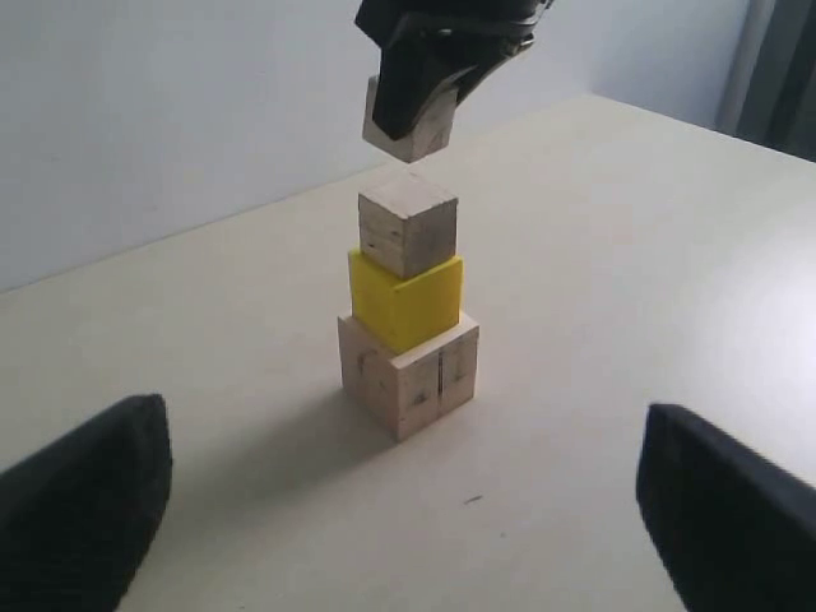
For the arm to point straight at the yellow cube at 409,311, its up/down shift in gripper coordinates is 10 centimetres down.
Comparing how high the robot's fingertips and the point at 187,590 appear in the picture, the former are higher.
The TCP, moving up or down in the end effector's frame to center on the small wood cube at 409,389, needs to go 17 centimetres down.
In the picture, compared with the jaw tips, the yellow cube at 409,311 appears higher.
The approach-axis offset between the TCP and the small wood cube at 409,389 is 30 centimetres.
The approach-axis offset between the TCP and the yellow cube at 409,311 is 30 centimetres.
